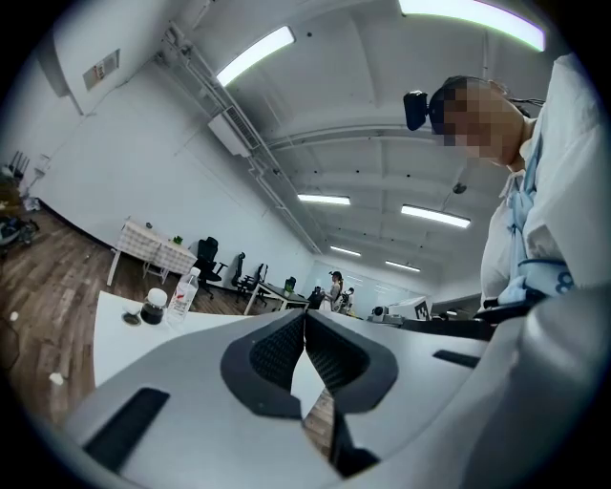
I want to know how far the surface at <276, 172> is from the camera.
2.68 m
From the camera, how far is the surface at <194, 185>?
2.28 m
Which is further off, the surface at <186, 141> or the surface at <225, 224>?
the surface at <225, 224>
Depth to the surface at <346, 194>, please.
3.63 m
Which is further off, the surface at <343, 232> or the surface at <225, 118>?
the surface at <343, 232>
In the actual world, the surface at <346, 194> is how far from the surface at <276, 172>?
1.92 m
